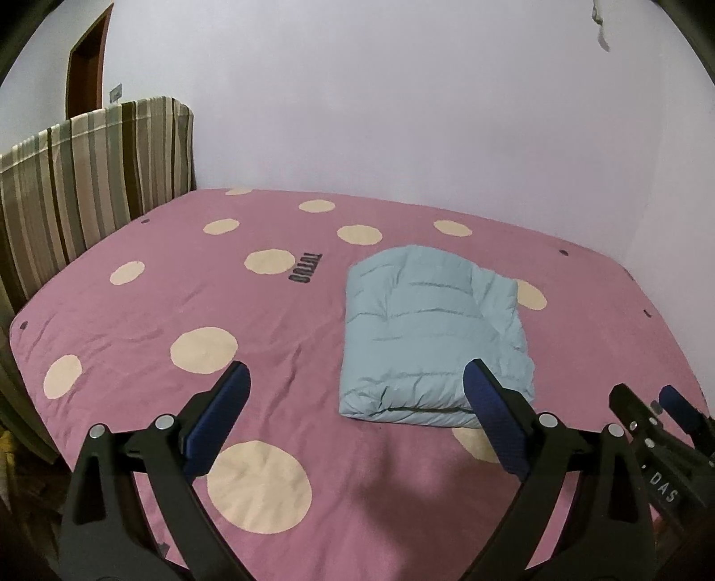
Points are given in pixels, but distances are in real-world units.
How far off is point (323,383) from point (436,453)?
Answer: In the real scene, point (436,453) and point (323,383) are separated by 15.7cm, point to point.
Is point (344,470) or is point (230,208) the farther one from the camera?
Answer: Comparing point (230,208) and point (344,470), the more distant object is point (230,208).
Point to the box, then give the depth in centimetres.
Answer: I can't tell, because I don't see any box.
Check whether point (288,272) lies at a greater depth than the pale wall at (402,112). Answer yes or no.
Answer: No
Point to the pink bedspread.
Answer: (157,304)
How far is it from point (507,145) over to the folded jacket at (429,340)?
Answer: Going straight from point (507,145) to the folded jacket at (429,340) covers 75.3cm.
